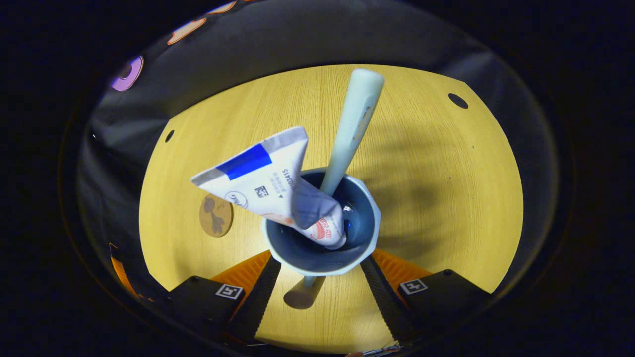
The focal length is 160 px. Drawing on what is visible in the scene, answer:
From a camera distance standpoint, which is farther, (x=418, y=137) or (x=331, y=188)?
(x=418, y=137)

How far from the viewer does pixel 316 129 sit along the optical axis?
0.761 ft

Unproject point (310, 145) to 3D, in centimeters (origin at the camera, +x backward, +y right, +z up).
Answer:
(-22.6, -1.0, 6.2)

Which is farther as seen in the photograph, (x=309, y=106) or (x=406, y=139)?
(x=309, y=106)

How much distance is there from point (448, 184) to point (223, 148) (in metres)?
0.38

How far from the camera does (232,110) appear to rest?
0.959 ft

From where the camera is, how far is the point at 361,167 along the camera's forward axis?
0.20m

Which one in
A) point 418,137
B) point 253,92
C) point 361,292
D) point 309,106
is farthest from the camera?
point 253,92

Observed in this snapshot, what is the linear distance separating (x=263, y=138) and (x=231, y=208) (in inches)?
5.42

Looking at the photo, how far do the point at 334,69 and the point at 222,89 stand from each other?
0.33m

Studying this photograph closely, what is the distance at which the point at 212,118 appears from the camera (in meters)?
0.30

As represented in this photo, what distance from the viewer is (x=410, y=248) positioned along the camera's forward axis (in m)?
0.16

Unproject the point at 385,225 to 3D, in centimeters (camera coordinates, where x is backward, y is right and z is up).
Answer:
(-17.4, 8.2, -5.8)

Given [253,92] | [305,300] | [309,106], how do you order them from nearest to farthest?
[305,300] < [309,106] < [253,92]

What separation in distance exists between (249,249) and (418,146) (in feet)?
0.98

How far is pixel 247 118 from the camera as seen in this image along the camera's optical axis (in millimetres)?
271

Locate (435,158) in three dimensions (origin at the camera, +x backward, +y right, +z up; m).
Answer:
(-0.183, 0.171, 0.041)

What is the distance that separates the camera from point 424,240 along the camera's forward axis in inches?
6.19

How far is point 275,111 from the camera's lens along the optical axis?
26.2 cm

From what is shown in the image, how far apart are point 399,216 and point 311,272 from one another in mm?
139

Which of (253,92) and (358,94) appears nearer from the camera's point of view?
(358,94)

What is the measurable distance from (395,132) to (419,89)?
16.8cm

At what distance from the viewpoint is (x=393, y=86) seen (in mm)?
235
